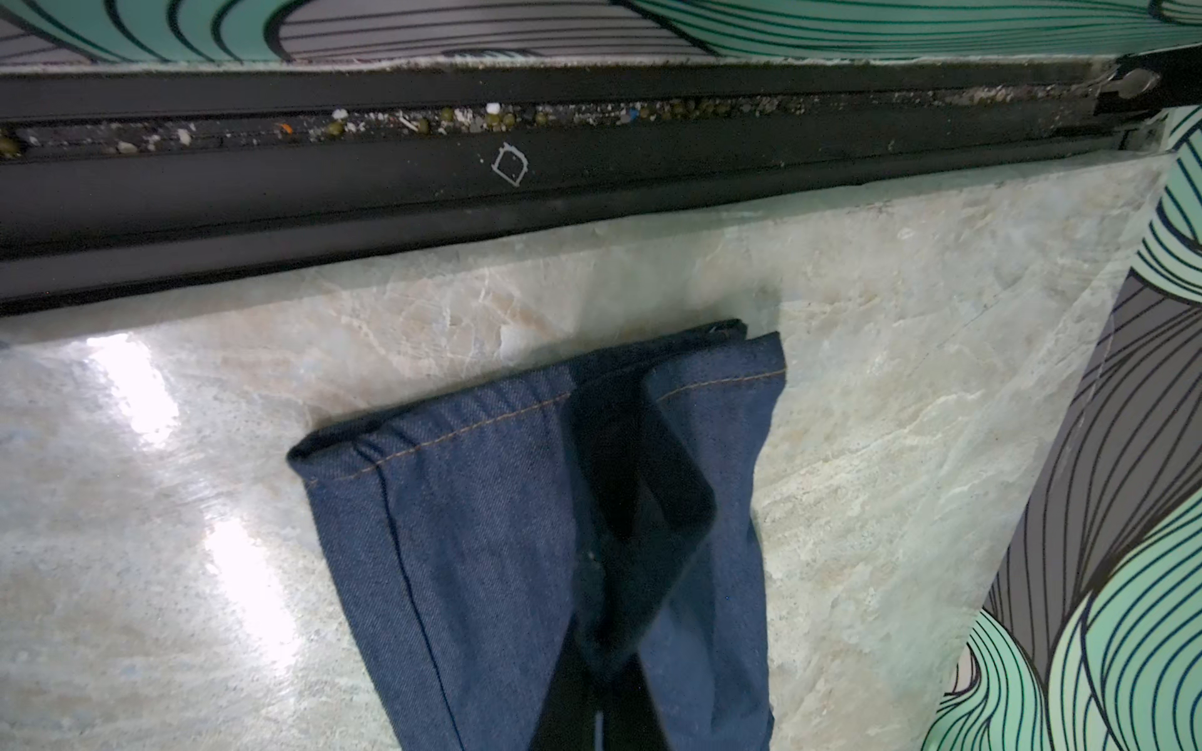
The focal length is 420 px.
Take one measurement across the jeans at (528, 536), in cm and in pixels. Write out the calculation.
Actual size ≈ 18.9 cm
Endpoints: (319, 536), (755, 536)
Apparent size = 755 − 319 = 436 px
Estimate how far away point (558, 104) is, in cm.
16.7
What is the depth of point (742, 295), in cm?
16.8
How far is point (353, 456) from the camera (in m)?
0.125
